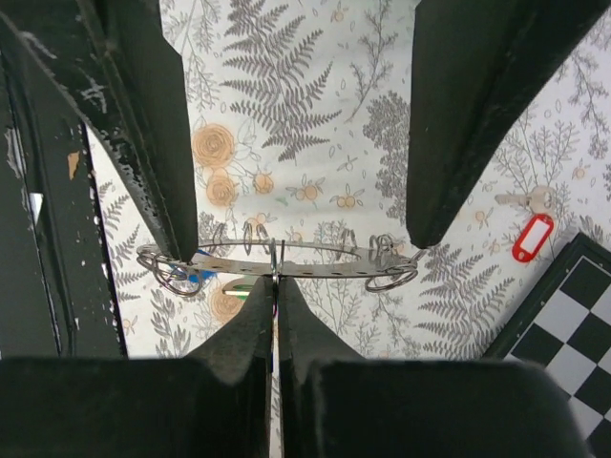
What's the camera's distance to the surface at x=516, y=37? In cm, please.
The camera sees the surface at x=516, y=37 at a depth of 6.9 centimetres.

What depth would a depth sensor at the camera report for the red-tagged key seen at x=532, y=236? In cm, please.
The red-tagged key seen at x=532, y=236 has a depth from the camera of 39.2 centimetres.

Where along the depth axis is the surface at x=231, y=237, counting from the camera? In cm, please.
Seen from the camera, the surface at x=231, y=237 lies at a depth of 38.2 centimetres.

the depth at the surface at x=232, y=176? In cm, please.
The surface at x=232, y=176 has a depth from the camera of 37.7 centimetres.

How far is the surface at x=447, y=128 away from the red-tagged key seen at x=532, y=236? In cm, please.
Straight-line distance, the surface at x=447, y=128 to the red-tagged key seen at x=532, y=236: 35.0 centimetres.

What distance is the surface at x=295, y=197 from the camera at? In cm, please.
The camera sees the surface at x=295, y=197 at a depth of 38.1 centimetres.

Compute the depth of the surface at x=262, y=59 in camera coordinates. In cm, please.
The depth of the surface at x=262, y=59 is 36.8 centimetres.

